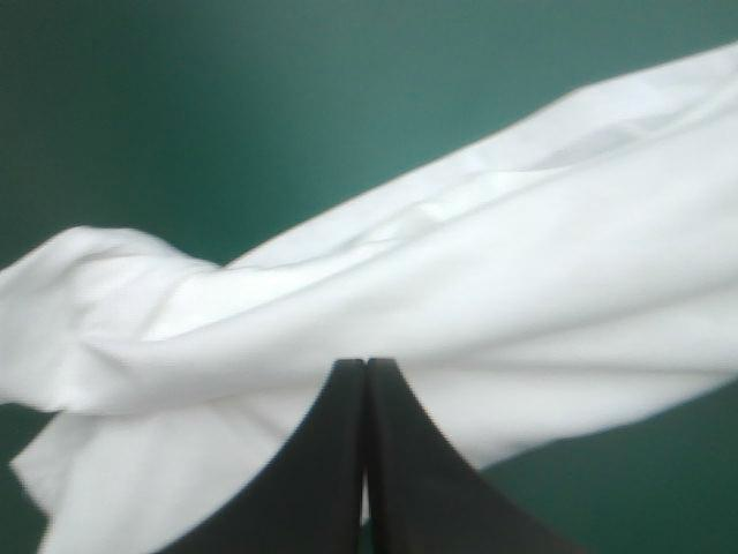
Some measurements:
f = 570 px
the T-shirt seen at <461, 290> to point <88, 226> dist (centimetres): 17.2
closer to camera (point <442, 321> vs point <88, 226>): point <442, 321>
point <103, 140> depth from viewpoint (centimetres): 26.6
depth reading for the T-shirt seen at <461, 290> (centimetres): 22.4
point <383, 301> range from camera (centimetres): 22.5
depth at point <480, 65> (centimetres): 24.7
